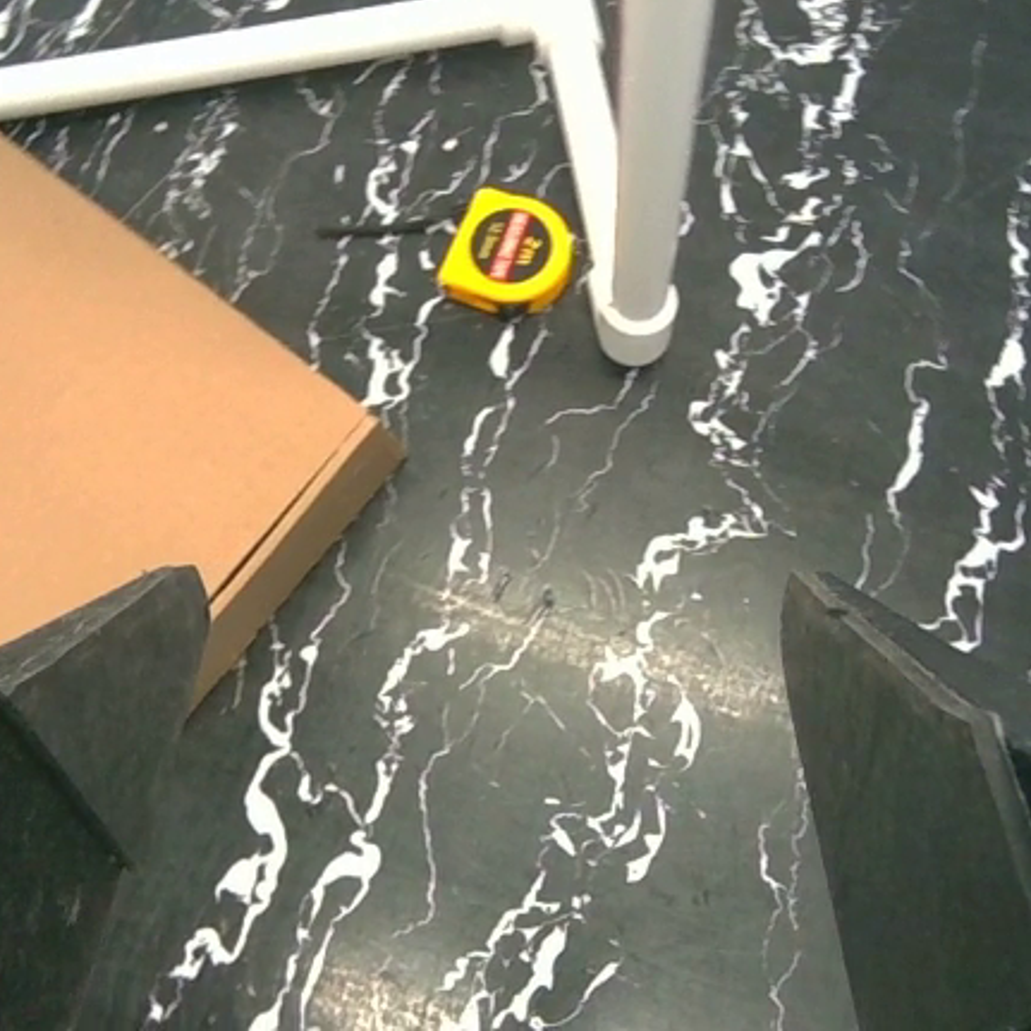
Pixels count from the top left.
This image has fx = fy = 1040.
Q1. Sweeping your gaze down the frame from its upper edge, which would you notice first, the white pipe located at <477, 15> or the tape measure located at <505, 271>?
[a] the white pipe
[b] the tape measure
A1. a

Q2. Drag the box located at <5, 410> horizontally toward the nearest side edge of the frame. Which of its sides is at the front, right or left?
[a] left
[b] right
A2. a

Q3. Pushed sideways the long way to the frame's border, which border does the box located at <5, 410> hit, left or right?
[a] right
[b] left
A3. a

